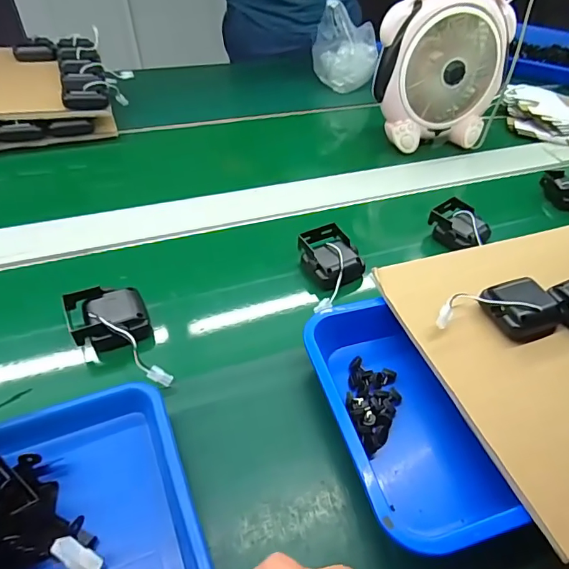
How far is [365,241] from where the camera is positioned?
1048 millimetres

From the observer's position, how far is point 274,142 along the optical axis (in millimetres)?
1150

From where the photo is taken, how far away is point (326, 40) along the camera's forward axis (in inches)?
41.84

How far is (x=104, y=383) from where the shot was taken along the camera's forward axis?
1.818ft

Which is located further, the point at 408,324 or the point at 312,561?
the point at 408,324

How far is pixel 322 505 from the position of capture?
394mm

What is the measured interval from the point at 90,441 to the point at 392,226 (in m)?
0.77

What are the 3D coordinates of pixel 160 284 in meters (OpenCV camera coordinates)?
(-0.163, 0.001, 0.629)

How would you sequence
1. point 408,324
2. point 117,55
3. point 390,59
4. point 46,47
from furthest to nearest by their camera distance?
point 117,55, point 46,47, point 390,59, point 408,324

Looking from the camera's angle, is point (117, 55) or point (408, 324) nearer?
point (408, 324)

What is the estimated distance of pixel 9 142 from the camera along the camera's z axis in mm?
828

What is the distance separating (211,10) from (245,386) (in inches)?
81.05

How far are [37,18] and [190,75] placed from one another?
4.998 feet

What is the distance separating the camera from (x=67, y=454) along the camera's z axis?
1.401ft

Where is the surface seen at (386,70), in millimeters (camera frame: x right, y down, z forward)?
(179, -371, 807)

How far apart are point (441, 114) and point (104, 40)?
169.8 cm

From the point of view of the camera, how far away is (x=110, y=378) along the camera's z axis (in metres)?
0.56

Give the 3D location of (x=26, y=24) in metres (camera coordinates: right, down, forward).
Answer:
(-1.093, -1.106, 2.143)

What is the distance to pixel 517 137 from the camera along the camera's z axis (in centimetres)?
94.2

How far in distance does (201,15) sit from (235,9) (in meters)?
1.01

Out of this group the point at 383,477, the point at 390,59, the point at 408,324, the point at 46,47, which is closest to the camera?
the point at 383,477

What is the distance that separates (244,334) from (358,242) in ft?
1.87

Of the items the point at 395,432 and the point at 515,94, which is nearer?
the point at 395,432
